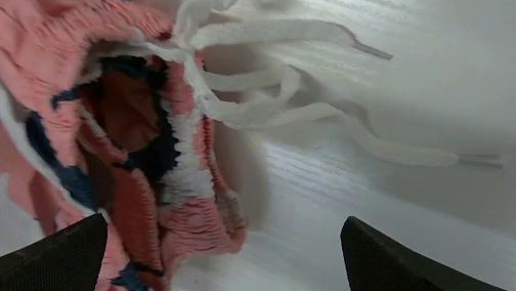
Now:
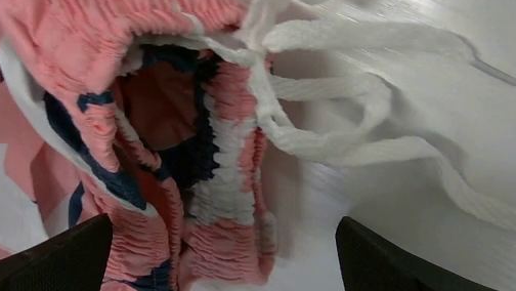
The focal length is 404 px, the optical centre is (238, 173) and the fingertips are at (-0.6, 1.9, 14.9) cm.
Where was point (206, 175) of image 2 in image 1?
[171, 165]
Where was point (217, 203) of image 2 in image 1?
[183, 186]
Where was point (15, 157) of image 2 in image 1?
[15, 183]
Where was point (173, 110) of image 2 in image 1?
[139, 117]
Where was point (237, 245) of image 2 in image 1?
[205, 217]
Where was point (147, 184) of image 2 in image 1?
[122, 179]
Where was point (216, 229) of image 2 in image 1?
[187, 208]
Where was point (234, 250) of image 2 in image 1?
[204, 222]
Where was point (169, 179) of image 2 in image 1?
[136, 170]
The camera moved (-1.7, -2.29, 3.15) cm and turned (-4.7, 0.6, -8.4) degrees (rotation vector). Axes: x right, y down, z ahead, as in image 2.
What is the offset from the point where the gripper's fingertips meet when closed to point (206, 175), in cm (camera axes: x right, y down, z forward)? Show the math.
In image 1: (171, 165)
Lens distortion: small
Without the rotation = (171, 165) rotated by (4.7, -0.6, 8.4) degrees = (171, 122)
Disparity in y = 122 - 175 = -53 px
Pixels from centre = 122 - 173 = -51 px
Depth = (focal length * move down - pixels from centre * move ahead) / disparity = (404 * (-2.29) - (-51) * 3.15) / (-53) = (-925.16 - (-160.65)) / (-53) = -764.51 / (-53) = 14.4 cm
Right of the camera = (x - centre x) * depth / focal length = (206 - 238) * 14.4 / 404 = -1.1 cm
Down from the camera = (y - centre y) * depth / focal length = (175 - 173) * 14.4 / 404 = 0.1 cm
From the fingertips = (right, down, depth) - fingertips = (-1.1, 0.1, 14.4) - (-0.6, 1.9, 14.9) = (-0.5, -1.8, -0.5) cm
If I closed now, would that point be between the fingertips? maybe
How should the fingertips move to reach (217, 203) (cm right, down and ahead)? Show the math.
In image 1: (183, 186)
Lens distortion: small
Without the rotation = (183, 186) rotated by (4.7, -0.6, 8.4) degrees = (180, 144)
Disparity in y = 144 - 203 = -59 px
Pixels from centre = 144 - 173 = -29 px
Depth = (focal length * move down - pixels from centre * move ahead) / disparity = (404 * (-2.29) - (-29) * 3.15) / (-59) = (-925.16 - (-91.35)) / (-59) = -833.81 / (-59) = 14.1 cm
Right of the camera = (x - centre x) * depth / focal length = (217 - 238) * 14.1 / 404 = -0.7 cm
Down from the camera = (y - centre y) * depth / focal length = (203 - 173) * 14.1 / 404 = 1.0 cm
From the fingertips = (right, down, depth) - fingertips = (-0.7, 1.0, 14.1) - (-0.6, 1.9, 14.9) = (-0.1, -0.9, -0.8) cm
If I closed now, would that point be between the fingertips? maybe
